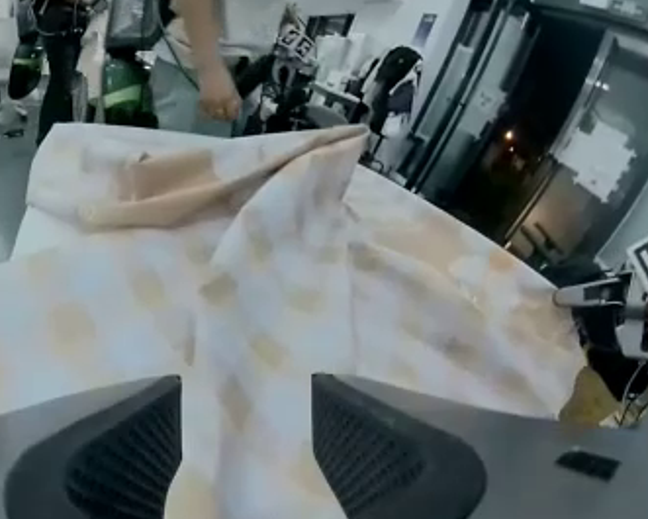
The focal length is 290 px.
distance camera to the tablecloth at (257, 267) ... 10.0 inches.
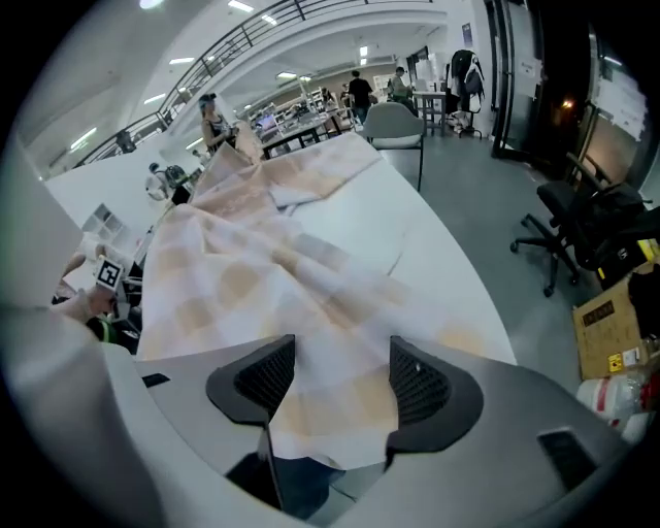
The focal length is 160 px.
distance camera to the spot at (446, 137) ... 74.4 inches.
